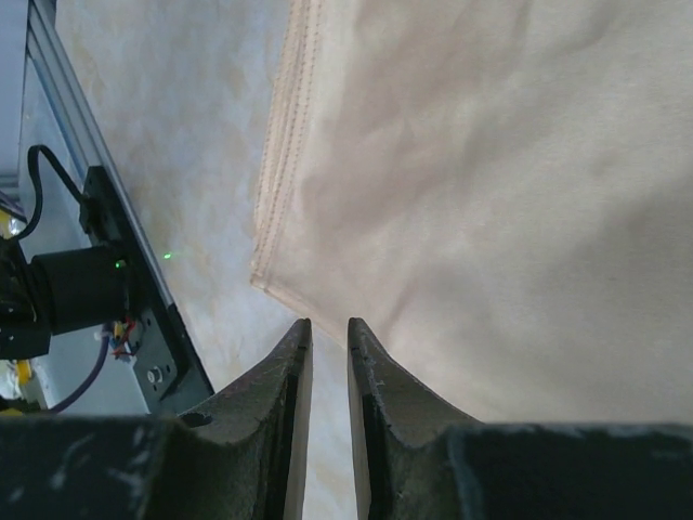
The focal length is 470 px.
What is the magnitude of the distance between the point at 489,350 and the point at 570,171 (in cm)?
6.4

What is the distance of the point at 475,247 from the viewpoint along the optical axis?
0.516 feet

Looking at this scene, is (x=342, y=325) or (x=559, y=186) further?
(x=342, y=325)

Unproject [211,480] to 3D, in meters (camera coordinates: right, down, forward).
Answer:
(-0.012, 0.020, 0.042)

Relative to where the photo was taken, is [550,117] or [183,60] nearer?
[550,117]

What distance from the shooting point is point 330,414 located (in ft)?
0.761

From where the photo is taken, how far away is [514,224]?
0.479 feet

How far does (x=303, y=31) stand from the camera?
198 mm

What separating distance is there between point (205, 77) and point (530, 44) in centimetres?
18.7

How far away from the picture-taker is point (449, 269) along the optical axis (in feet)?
0.546

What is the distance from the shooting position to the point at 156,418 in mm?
34

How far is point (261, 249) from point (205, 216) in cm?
6.2

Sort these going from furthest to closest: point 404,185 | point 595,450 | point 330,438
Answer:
point 330,438, point 404,185, point 595,450

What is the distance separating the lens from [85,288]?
0.342m

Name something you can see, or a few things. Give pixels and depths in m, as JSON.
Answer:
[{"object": "cloth", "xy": [554, 195], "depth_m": 0.136}]

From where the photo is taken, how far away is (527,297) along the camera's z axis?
147mm

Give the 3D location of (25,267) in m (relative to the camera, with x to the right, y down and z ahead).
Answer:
(-0.229, 0.005, 0.329)

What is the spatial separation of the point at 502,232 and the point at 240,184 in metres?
0.152
